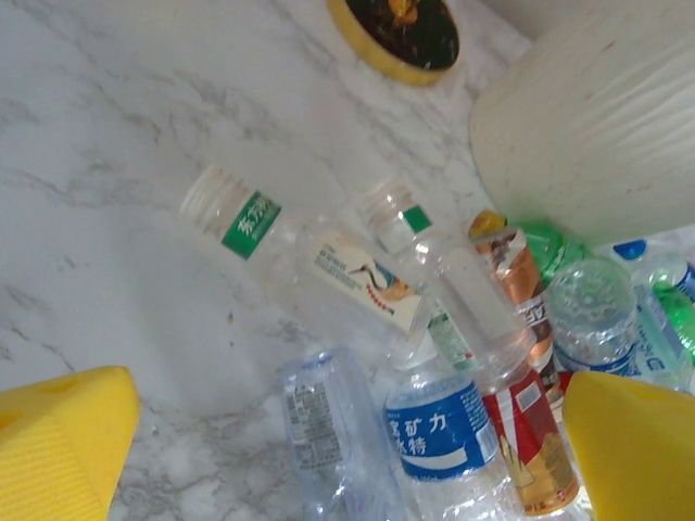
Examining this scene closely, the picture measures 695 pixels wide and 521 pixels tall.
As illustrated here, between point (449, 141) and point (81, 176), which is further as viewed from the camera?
point (449, 141)

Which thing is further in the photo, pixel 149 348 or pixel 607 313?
pixel 607 313

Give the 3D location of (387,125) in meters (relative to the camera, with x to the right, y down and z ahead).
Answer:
(0.038, -0.123, 0.391)

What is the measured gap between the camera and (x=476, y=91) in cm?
48.2

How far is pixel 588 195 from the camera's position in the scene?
365mm

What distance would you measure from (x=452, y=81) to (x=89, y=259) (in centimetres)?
39.7

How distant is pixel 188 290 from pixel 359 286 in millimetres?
104

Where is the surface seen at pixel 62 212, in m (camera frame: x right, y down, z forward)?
(-0.159, -0.026, 0.236)

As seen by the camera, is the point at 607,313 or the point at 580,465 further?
the point at 607,313

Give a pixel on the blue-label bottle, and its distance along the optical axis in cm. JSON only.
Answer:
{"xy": [451, 434], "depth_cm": 25.1}

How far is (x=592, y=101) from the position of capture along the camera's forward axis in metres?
0.328

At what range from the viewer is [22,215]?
0.225m

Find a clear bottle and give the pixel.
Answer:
[325,434]

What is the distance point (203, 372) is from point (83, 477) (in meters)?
0.175

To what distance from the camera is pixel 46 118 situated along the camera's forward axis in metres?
0.246

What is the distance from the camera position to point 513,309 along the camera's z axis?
1.025 feet

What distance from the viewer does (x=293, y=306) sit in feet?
0.844

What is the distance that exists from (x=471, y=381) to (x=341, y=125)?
0.228m

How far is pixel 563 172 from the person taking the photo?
366 millimetres
